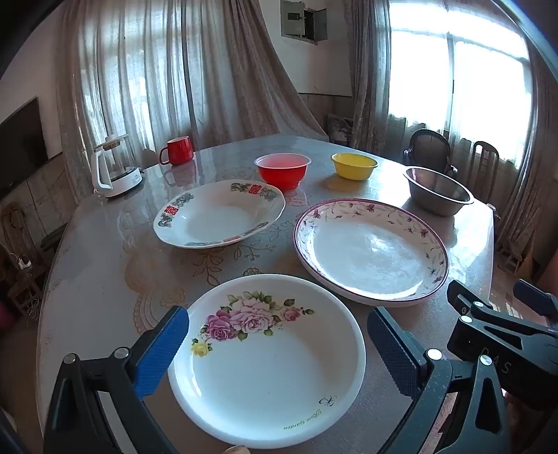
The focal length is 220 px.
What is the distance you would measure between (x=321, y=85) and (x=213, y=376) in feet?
9.976

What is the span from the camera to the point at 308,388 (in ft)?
0.444

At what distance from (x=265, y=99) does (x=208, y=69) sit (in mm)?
587

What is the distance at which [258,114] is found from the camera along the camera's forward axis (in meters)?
1.632

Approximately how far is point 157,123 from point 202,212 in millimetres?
1584

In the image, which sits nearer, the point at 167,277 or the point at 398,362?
the point at 398,362

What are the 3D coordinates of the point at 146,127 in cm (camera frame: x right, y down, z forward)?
(-104.5, -92.7, 129.4)

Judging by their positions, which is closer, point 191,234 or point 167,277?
point 167,277

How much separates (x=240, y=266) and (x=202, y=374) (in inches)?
5.38

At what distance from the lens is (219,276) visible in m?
0.241

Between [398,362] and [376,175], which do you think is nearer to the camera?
[398,362]

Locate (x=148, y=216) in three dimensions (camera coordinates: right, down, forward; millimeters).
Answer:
(-254, -53, 366)

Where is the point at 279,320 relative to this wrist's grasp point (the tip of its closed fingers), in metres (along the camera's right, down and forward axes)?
(0.002, 0.036, 0.057)

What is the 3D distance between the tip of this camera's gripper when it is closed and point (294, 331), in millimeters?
66

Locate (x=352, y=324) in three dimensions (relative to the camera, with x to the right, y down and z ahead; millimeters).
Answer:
(61, 66, 159)

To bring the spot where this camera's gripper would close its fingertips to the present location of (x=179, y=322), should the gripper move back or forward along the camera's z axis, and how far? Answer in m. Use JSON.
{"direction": "back", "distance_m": 0.037}

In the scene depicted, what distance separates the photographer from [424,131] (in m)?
1.600

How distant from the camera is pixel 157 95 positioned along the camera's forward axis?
1.198m

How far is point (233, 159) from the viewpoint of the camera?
60.7cm

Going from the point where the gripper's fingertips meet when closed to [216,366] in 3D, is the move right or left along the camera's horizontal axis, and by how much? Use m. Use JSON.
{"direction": "left", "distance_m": 0.050}

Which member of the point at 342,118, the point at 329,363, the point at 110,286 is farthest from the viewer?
the point at 342,118

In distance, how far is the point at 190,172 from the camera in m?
0.545

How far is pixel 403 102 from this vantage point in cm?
171.4

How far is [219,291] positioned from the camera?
0.190m

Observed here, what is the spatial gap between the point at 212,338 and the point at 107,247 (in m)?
0.282

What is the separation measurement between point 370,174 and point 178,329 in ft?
1.588

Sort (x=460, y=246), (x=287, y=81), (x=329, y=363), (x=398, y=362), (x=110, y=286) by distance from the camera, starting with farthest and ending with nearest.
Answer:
(x=287, y=81)
(x=460, y=246)
(x=110, y=286)
(x=329, y=363)
(x=398, y=362)
